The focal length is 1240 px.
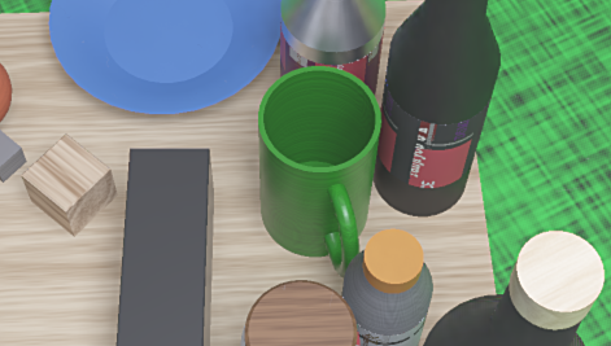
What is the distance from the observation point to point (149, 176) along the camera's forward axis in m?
0.710

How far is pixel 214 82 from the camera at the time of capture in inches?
31.36

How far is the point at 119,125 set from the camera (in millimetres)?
794

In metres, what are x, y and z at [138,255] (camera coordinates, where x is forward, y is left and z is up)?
(0.687, 0.092, -0.046)

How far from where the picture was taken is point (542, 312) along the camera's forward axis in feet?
1.387

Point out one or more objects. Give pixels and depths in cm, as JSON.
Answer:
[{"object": "bottle", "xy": [334, 16], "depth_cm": 69.7}, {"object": "block", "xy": [70, 184], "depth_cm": 73.2}]

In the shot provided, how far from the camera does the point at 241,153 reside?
0.786m

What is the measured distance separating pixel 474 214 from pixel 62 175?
25.2cm

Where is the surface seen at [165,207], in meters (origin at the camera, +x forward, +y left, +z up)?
(0.701, 0.079, -0.020)

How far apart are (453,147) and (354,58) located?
0.080 m

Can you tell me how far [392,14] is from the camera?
0.838 metres

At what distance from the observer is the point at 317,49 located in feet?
2.324

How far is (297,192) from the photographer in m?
0.681
